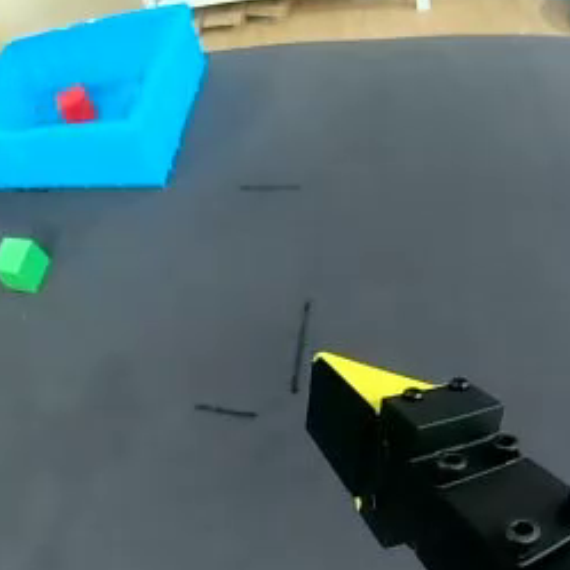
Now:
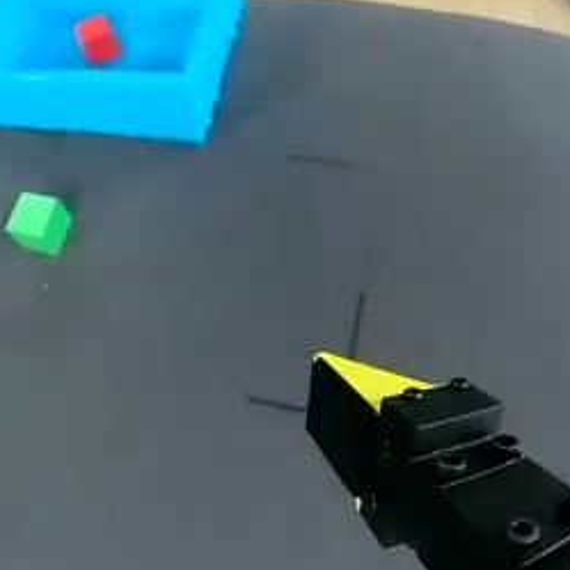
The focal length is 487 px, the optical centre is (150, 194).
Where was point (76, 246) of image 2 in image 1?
[53, 282]
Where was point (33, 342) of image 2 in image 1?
[11, 370]
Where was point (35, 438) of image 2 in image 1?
[7, 456]
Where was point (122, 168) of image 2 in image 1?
[95, 213]
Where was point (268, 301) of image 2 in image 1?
[222, 317]
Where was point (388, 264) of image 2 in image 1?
[340, 272]
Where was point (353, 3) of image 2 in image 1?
[310, 42]
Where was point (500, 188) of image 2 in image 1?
[458, 187]
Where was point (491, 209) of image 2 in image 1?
[448, 207]
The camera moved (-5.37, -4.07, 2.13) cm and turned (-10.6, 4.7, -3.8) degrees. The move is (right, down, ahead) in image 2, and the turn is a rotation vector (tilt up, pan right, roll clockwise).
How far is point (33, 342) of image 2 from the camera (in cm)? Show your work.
In image 1: (11, 370)
Lens distortion: too large to triangulate
Depth by eye: about 30.3 cm
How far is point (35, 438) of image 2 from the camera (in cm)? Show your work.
In image 1: (7, 456)
Lens distortion: too large to triangulate
Depth by eye: about 26.7 cm
